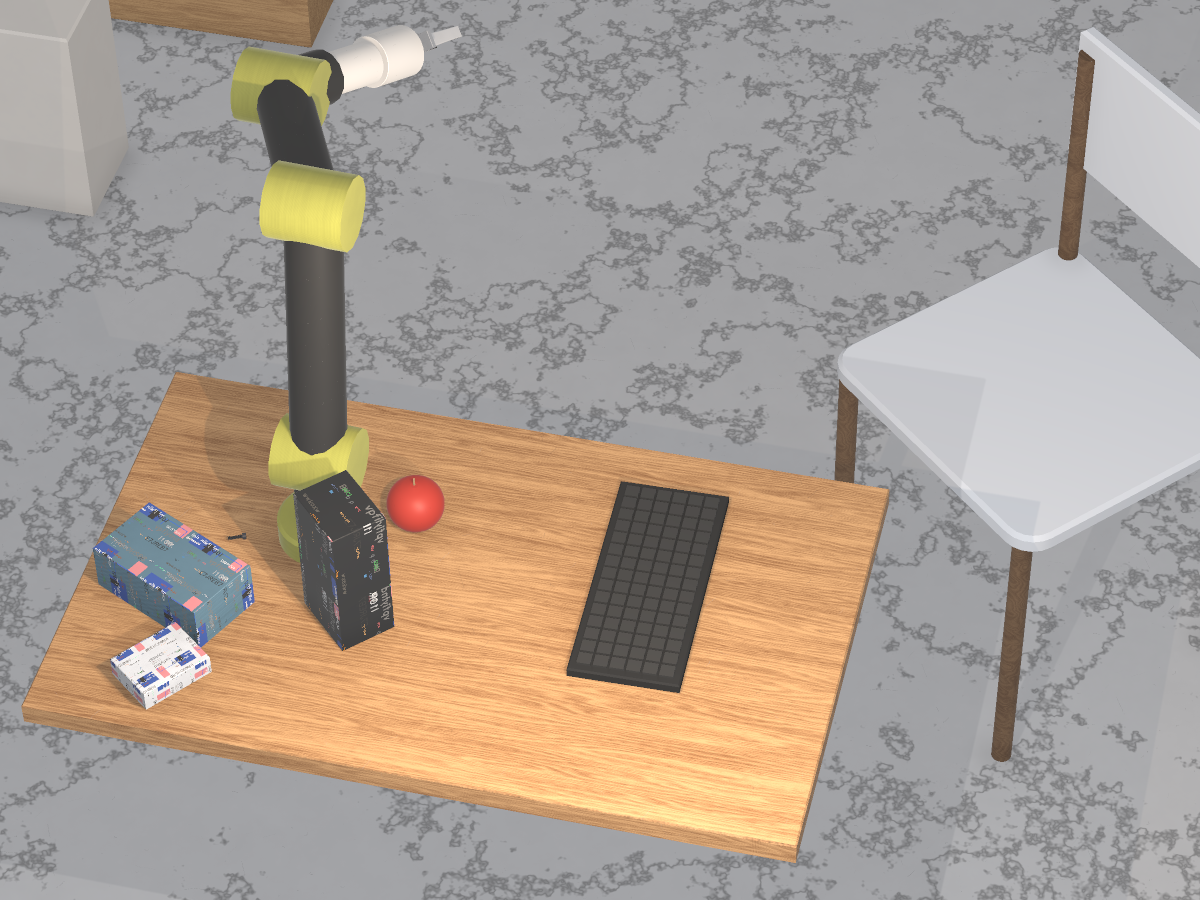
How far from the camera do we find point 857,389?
4968 mm

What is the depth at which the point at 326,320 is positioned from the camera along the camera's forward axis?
4040mm

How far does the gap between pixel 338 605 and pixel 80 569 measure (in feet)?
4.425

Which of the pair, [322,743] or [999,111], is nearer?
[322,743]

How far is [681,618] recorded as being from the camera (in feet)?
13.666

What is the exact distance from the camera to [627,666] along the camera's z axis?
13.504ft

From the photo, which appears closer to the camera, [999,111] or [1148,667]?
[1148,667]

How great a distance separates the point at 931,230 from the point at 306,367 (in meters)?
1.996

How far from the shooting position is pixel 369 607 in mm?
4137

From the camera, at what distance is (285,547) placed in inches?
167.50

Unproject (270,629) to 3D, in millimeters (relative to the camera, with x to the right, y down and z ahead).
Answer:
(-377, 205, 4184)

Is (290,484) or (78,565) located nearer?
(290,484)

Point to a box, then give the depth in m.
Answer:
(160, 665), 4.113 m

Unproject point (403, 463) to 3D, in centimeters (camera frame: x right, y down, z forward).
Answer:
(-23.4, 1.6, 436.7)

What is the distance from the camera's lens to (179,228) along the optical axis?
588.7 cm

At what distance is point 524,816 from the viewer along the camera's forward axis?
5.035 m

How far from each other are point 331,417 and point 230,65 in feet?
7.089

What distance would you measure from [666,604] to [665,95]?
207.0 cm
